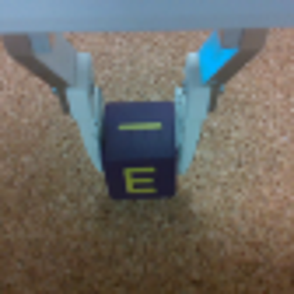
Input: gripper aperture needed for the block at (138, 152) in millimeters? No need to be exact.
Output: I'd estimate 33 millimetres.
